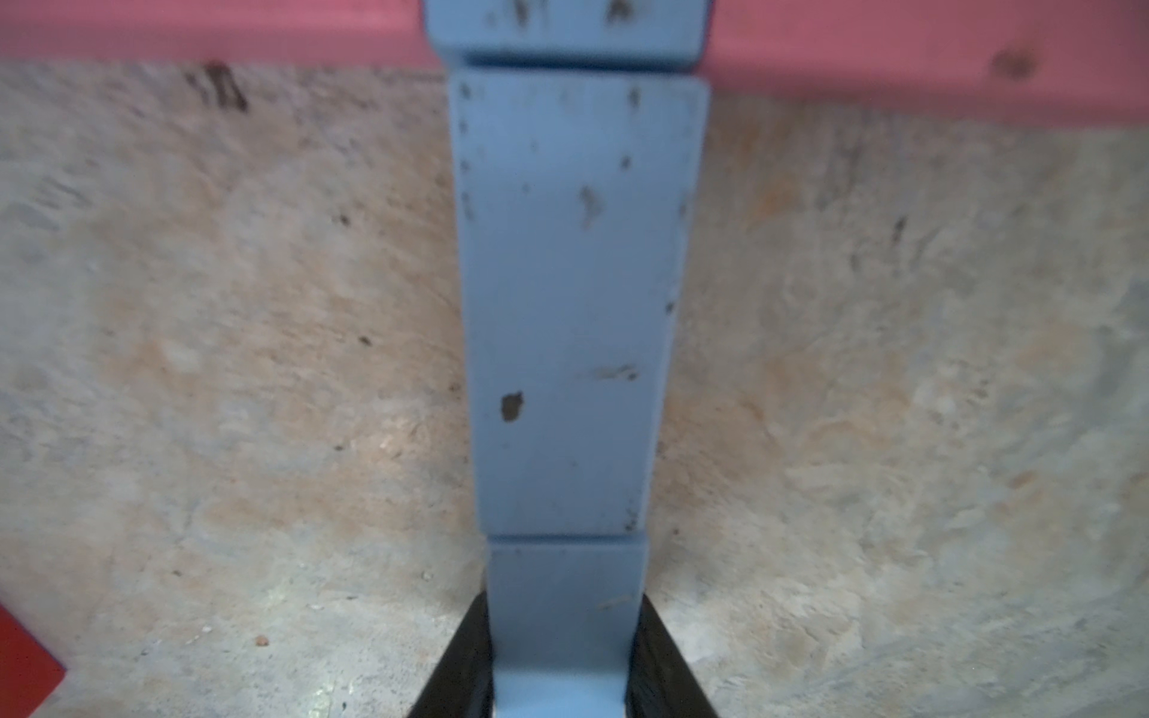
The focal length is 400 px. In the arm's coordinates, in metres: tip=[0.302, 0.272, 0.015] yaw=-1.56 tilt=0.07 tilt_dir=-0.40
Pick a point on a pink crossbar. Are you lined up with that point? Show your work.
Pink crossbar: pixel (1019, 61)
Spot straight below the gripper: (559, 609)
Offset right in the image ≈ 0.050 m
Offset up in the image ≈ 0.095 m
Image right, in the arm's axes = (cos(yaw), sin(yaw)) = (cos(-1.56), sin(-1.56)) = (0.011, -1.000)
Image up, in the arm's axes = (-sin(yaw), cos(yaw)) = (1.000, 0.011)
Move = offset right × image right + offset up × image up = 0.050 × (0.011, -1.000) + 0.095 × (1.000, 0.011) = (0.096, -0.049) m
Goal = tip + move = (0.302, 0.272) + (0.096, -0.049) = (0.398, 0.223) m
Length of the move = √(0.096² + (-0.049)²) = 0.108 m
Lined up (within 0.02 m)? 0.108 ≥ 0.02, so no
